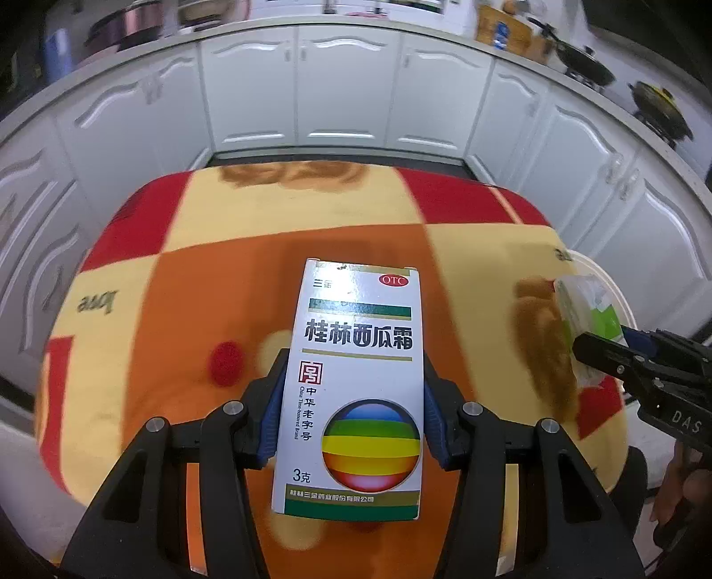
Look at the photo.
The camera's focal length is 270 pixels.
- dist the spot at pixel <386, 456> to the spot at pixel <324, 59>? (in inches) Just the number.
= 52.7
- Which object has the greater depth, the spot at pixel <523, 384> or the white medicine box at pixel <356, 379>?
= spot at pixel <523, 384>
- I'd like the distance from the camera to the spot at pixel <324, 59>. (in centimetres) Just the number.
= 87.8
